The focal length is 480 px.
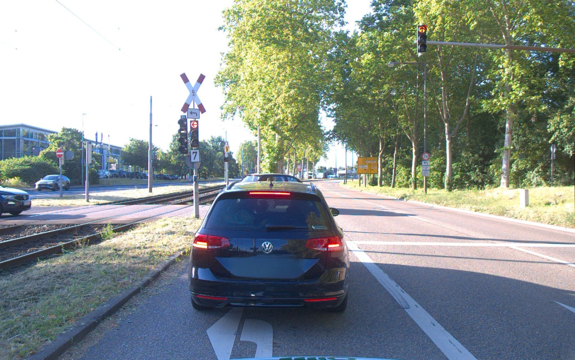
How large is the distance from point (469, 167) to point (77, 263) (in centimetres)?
4929

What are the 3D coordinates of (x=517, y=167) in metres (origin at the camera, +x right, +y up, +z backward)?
(19.23, 0.80, -41.24)

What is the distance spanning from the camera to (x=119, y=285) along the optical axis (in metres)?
6.27

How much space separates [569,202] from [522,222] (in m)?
3.17

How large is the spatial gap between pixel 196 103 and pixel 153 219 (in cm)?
420

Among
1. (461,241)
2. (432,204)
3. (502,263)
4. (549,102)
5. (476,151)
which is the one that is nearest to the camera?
(502,263)

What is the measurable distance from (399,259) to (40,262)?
22.1 ft

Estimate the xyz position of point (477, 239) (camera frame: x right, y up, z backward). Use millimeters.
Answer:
(4819, -1548, -12605)

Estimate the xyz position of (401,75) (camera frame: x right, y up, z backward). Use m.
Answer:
(11.33, 10.01, -50.19)

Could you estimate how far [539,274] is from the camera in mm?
7986

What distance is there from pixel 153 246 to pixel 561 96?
34.4m

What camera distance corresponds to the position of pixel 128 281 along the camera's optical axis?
255 inches

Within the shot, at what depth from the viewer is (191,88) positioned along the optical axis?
50.4 ft

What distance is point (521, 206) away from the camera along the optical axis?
2161 centimetres

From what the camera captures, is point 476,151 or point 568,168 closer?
point 568,168

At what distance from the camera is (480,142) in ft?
165

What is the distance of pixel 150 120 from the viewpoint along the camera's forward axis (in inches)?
1674

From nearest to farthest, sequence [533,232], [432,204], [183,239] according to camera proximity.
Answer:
[183,239] < [533,232] < [432,204]

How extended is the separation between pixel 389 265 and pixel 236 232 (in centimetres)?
442

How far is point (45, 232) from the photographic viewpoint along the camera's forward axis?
1417cm

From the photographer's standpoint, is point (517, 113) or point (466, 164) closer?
point (517, 113)

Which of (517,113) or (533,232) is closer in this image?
(533,232)

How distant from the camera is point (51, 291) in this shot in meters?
5.92
